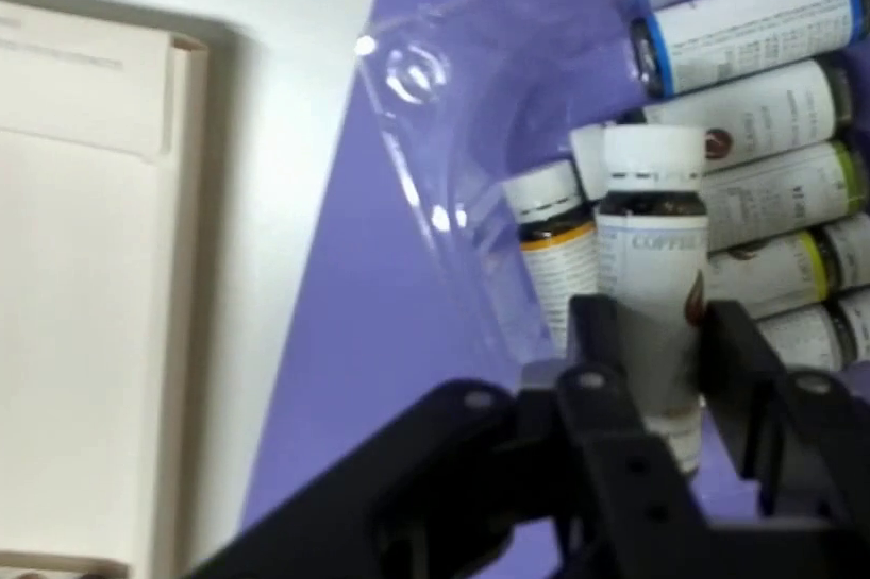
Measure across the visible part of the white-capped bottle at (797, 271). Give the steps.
Actual span ≈ 2.2 cm
Edges: (787, 235), (806, 305)
Span in pixels = √((806 - 787)² + (305 - 235)²) = 73 px
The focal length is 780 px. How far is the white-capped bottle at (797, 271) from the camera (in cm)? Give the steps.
Distance from the camera = focal length · actual span / span in pixels = 780 · 2.2 / 73 = 23.5 cm
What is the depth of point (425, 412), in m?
0.117
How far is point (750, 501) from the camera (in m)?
0.271
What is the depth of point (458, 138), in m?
0.250
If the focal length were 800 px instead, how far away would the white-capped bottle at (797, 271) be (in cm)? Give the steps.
Distance from the camera = focal length · actual span / span in pixels = 800 · 2.2 / 73 = 24.1 cm
